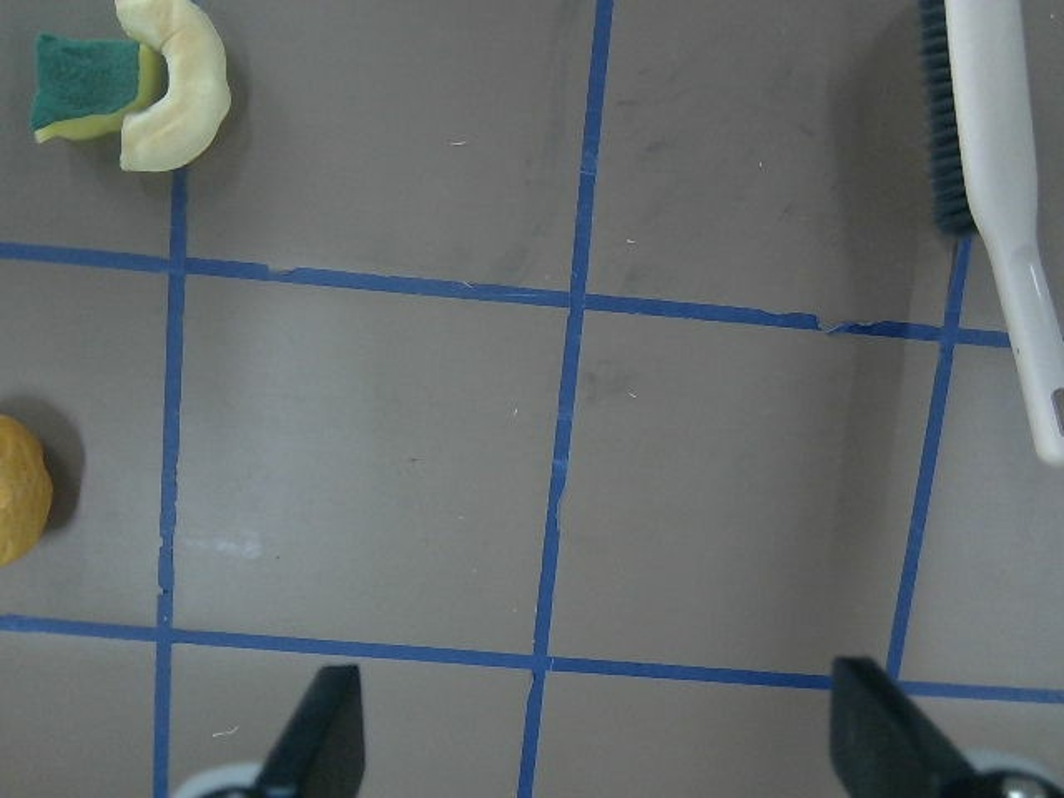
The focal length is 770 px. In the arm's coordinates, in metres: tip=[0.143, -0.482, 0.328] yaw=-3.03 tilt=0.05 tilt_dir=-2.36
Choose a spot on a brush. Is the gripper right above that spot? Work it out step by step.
Brush: at (998, 167)
Spot straight below the gripper: (538, 455)
Offset right in the picture ≈ 0.252 m
Offset up in the picture ≈ 0.161 m
Picture right, in the arm's axes = (cos(yaw), sin(yaw)) = (cos(-3.03), sin(-3.03)) = (-0.994, -0.111)
Picture up, in the arm's axes = (-sin(yaw), cos(yaw)) = (0.111, -0.994)
Move = offset right × picture right + offset up × picture up = 0.252 × (-0.994, -0.111) + 0.161 × (0.111, -0.994) = (-0.233, -0.188) m
New position = tip + move = (0.143, -0.482) + (-0.233, -0.188) = (-0.090, -0.670) m
Distance to move = √((-0.233)² + (-0.188)²) = 0.299 m
Lined up (within 0.02 m)? 0.299 ≥ 0.02, so no
